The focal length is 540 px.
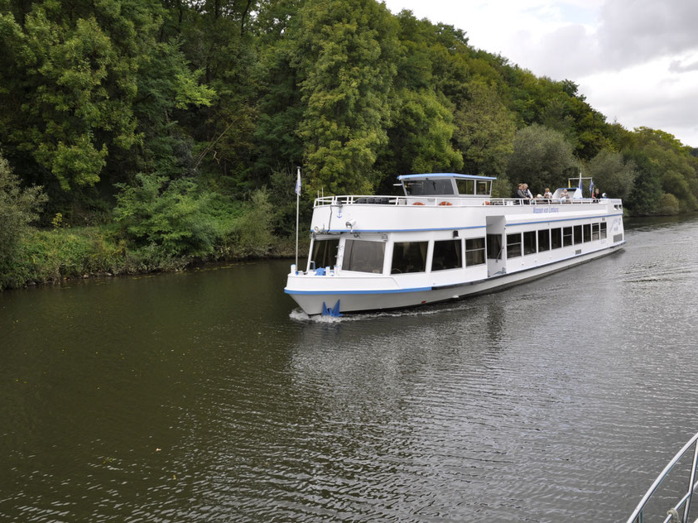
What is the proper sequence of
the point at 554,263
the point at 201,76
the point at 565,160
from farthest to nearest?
the point at 565,160 → the point at 201,76 → the point at 554,263

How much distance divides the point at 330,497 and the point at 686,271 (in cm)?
2429

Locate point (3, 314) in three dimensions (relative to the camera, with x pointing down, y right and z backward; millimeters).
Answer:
(1935, -12742, -19262)

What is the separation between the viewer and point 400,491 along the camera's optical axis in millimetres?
8194

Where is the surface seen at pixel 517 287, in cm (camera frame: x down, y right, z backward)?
(116, 759, -2448)

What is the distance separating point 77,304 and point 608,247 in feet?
103

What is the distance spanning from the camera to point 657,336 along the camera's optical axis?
15650 millimetres

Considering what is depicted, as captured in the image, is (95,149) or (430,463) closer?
(430,463)

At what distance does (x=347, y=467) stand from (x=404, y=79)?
122 feet

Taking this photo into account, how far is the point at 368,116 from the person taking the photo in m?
34.3

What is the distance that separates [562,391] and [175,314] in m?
13.3

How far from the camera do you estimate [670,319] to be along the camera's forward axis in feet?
56.9

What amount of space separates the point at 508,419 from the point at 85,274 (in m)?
23.5

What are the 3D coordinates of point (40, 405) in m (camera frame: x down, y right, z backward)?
(3.10, -6.66, -11.34)

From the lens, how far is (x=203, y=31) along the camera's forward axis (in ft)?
140

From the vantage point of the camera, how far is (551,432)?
9.94m

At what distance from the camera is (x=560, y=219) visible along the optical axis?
29.0 metres

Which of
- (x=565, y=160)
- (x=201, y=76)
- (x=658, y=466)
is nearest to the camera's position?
(x=658, y=466)

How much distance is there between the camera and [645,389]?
38.7 ft

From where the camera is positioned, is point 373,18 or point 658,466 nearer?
point 658,466

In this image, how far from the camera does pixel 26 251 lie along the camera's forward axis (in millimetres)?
25136

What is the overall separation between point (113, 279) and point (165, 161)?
11.6 meters

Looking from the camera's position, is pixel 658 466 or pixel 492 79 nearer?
pixel 658 466
